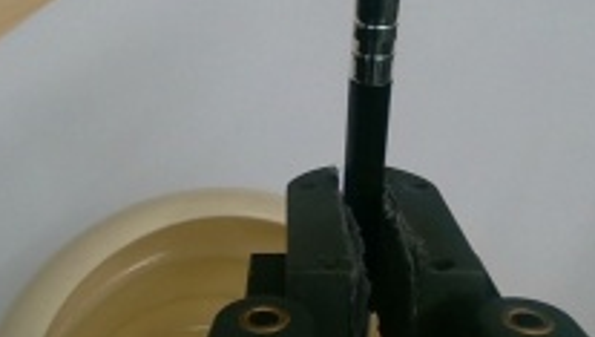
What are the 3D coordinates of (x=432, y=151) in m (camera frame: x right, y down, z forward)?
(0.061, -0.008, 0.282)

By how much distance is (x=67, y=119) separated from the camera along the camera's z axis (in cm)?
25.6

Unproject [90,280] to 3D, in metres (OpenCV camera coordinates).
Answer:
(-0.043, 0.023, 0.129)

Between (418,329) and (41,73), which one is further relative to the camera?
(41,73)

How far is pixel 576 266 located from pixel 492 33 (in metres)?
0.130

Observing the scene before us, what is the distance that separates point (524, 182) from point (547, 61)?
7.9cm

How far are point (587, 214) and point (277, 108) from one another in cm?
14.9

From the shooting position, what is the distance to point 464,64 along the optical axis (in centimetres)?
31.3

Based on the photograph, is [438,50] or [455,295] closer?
[455,295]

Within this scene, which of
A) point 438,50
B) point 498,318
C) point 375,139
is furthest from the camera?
point 438,50

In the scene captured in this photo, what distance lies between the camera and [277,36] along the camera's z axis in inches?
11.79

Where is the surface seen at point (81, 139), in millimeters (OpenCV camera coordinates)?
(-87, -11, 252)

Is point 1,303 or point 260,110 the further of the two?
point 260,110

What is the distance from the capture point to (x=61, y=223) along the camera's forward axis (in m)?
0.233

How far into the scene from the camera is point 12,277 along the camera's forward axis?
0.719 feet

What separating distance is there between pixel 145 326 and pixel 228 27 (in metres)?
0.154

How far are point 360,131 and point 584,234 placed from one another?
0.213 meters

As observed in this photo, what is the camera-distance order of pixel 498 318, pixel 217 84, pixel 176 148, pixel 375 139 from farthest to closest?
pixel 217 84 > pixel 176 148 > pixel 375 139 > pixel 498 318

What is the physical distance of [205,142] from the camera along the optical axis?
0.859 feet

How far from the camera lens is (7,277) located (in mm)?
219

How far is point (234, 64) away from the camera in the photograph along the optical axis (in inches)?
11.26

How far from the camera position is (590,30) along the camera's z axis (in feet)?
1.127
